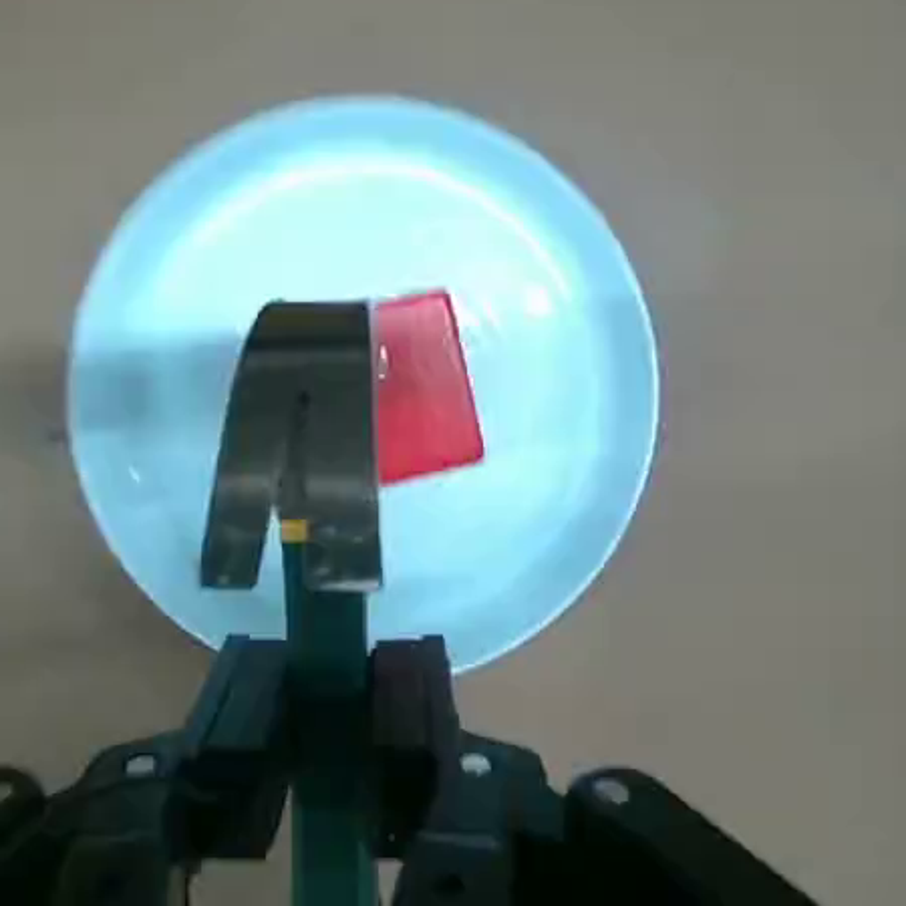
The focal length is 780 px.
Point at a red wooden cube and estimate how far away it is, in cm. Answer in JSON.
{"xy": [423, 387], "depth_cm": 21.9}
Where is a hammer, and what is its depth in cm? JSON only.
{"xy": [329, 625], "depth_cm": 12.3}
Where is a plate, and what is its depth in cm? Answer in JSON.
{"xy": [540, 504], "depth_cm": 27.4}
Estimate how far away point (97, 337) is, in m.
0.25
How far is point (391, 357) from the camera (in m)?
0.22
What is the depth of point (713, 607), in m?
0.29
